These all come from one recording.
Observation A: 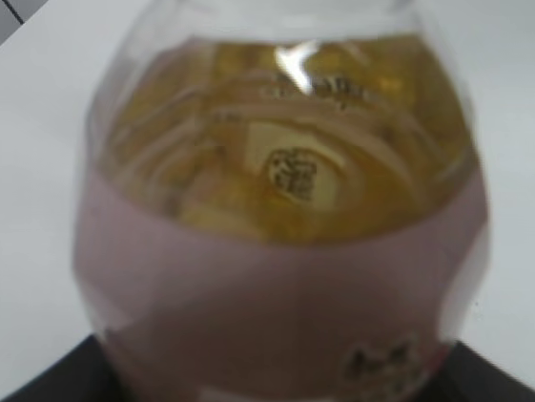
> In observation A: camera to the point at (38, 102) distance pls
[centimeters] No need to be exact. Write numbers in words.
thirty-three centimetres
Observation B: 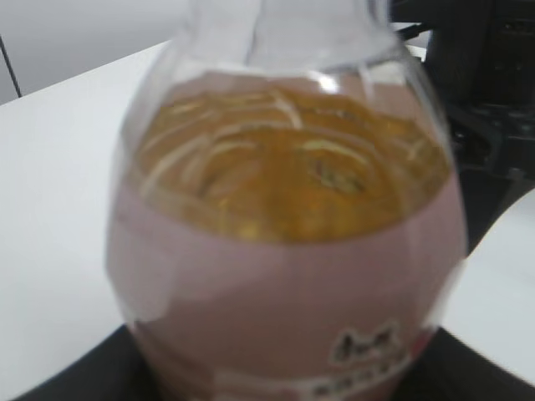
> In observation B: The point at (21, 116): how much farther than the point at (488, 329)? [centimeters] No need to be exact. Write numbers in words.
fifteen centimetres
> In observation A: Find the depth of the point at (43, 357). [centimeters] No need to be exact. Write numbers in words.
twenty-two centimetres
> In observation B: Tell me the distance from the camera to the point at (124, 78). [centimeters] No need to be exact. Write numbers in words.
forty-two centimetres
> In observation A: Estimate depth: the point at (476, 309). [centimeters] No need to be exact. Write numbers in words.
nineteen centimetres
